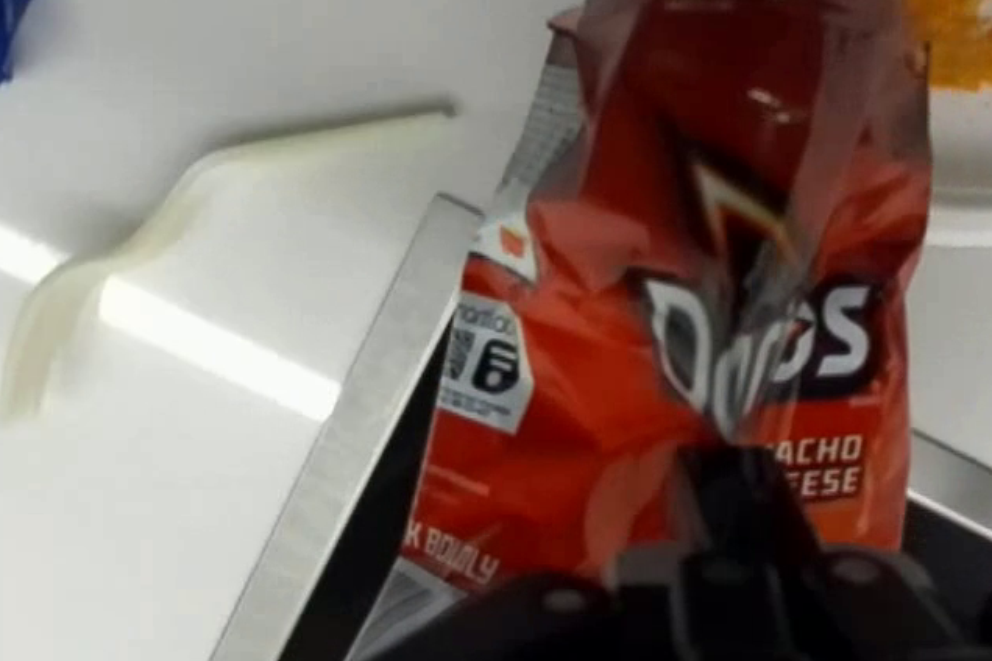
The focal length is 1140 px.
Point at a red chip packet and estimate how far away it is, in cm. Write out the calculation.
Position in the image: (679, 314)
Opposite edges: (466, 262), (903, 296)
Apparent size = sqrt((903 - 466)^2 + (296 - 262)^2) = 438 px
Real size ≈ 6.5 cm
Depth = focal length * real size / apparent size = 1140 * 6.5 / 438 = 16.9 cm
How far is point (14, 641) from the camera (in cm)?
35.3
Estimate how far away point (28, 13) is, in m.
0.292
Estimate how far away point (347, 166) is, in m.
0.300
